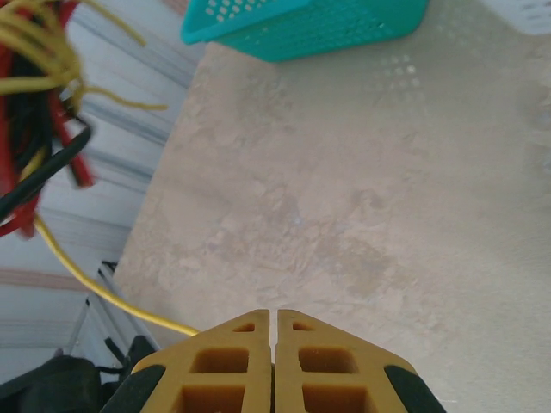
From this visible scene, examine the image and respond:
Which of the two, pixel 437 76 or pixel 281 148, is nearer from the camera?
pixel 437 76

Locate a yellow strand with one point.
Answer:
[86, 280]

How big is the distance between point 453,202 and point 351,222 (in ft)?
0.26

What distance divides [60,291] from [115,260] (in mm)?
100

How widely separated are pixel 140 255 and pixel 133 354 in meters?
0.15

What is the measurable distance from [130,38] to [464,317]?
1.960 ft

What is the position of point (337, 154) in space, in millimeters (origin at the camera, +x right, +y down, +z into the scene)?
(60, -46, 314)

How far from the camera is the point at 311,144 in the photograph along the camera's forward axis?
1.116 ft

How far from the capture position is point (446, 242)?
22.9cm

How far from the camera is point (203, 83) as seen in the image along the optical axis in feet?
1.75

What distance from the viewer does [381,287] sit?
252 mm

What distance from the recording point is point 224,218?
404mm

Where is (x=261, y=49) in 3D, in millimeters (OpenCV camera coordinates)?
(-13, -169, 369)

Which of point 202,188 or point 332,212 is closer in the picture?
point 332,212

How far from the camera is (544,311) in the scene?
0.19 meters

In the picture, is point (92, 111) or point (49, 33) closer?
point (49, 33)

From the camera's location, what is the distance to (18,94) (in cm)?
14.0

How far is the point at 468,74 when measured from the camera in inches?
9.85
